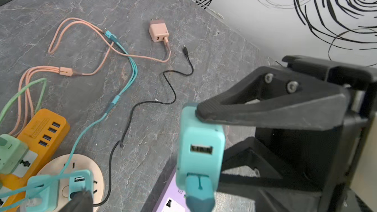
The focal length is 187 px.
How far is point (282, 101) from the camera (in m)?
0.105
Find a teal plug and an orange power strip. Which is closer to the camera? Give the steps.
Teal plug: at (198, 151), depth ~ 10.8 cm
Orange power strip: at (47, 130), depth ~ 29.9 cm
Depths: 10.8 < 29.9
Closer: teal plug
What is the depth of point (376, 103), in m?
0.106
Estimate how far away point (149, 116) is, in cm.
38.9
